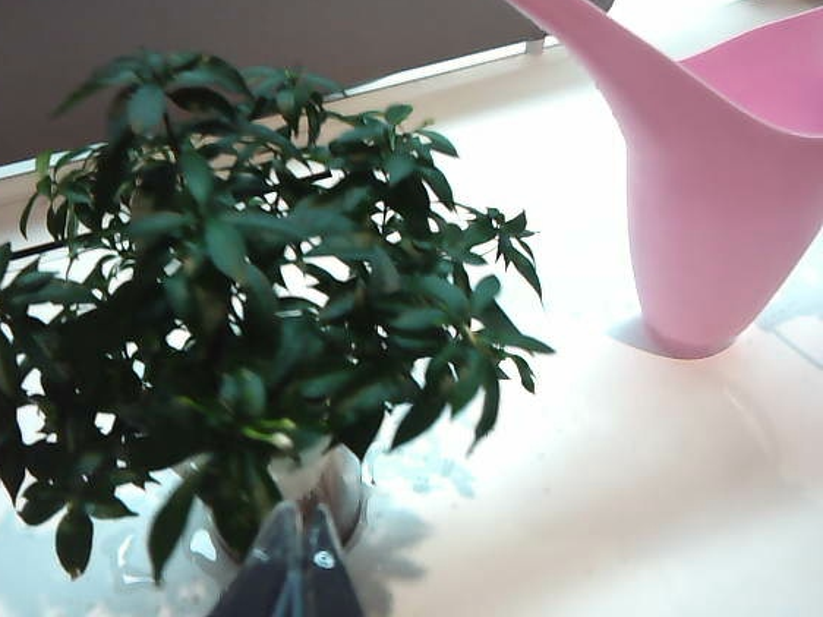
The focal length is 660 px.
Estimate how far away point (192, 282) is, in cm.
17.5
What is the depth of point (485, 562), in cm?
42.1
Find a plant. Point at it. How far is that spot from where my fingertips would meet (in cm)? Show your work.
Where the fingertips would meet: pixel (301, 533), depth ≈ 9.5 cm
Plant: pixel (268, 293), depth ≈ 18.2 cm
Forward = object depth - fingertip depth = 18.2 - 9.5 = 8.7 cm
Right of the fingertips ≈ -1.8 cm
Down from the fingertips ≈ -3.1 cm
Distance = √(forward² + right² + down²) = √(8.7² + (-1.8)² + (-3.1)²) = 9.4 cm
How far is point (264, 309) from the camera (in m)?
0.18
